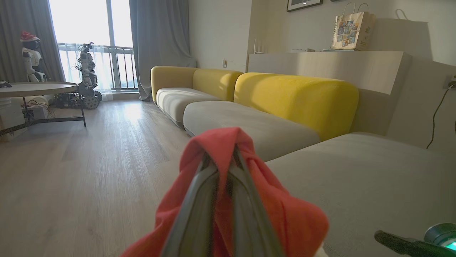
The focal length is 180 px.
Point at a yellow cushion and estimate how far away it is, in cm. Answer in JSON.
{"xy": [312, 101], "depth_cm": 116.8}
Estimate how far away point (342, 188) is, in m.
0.519
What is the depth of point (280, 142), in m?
0.940
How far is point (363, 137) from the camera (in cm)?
97.7
